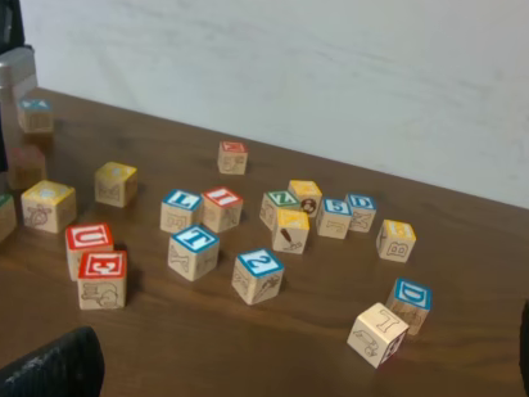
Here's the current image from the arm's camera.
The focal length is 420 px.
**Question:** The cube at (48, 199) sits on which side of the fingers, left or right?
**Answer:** Left.

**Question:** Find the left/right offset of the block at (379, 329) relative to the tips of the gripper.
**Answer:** Right 0.051 m.

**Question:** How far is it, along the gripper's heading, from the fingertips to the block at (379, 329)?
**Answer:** 0.172 m.

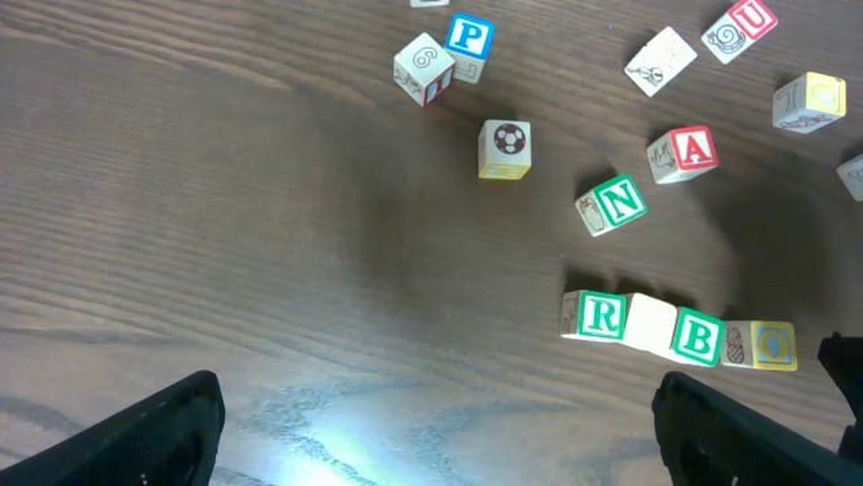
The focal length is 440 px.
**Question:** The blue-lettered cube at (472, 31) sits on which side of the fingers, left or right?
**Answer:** Right.

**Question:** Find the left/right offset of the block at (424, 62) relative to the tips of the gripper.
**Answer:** Left 0.007 m.

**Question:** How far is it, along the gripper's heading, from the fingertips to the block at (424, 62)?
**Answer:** 0.241 m.

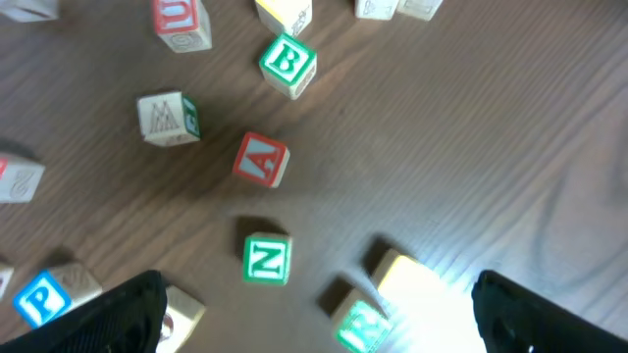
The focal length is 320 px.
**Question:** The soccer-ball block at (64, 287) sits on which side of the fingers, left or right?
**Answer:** Left.

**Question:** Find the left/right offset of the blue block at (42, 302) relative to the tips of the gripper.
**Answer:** Left 0.180 m.

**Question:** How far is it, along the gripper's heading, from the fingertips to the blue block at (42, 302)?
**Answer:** 0.079 m.

